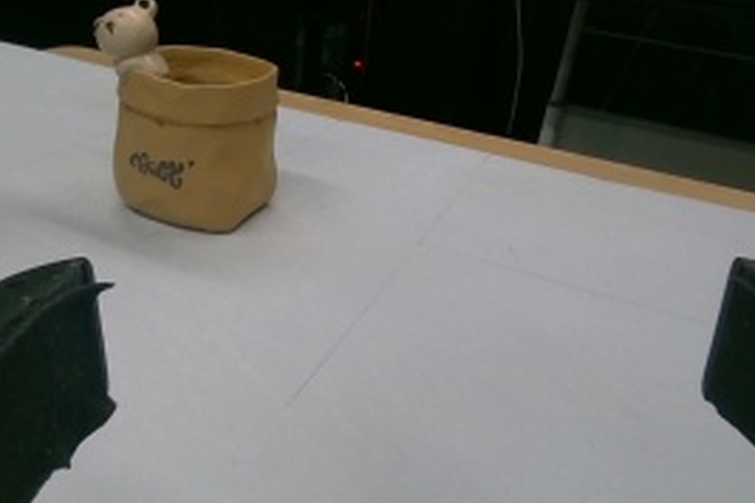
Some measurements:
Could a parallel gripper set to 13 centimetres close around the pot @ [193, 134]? yes
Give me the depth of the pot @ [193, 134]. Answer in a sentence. From the viewpoint of this photo, the pot @ [193, 134] is 28.5 centimetres away.
